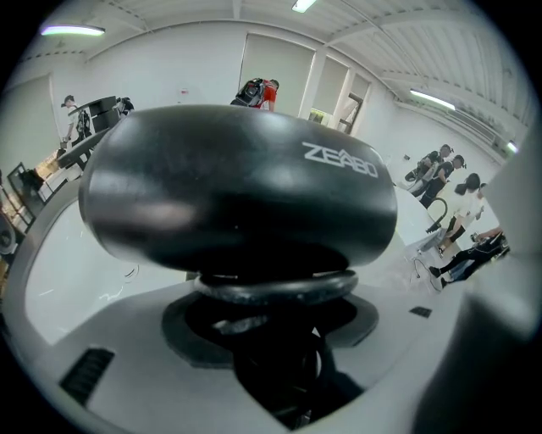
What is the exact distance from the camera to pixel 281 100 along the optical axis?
235.4 cm

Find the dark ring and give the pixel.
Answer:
(275,287)
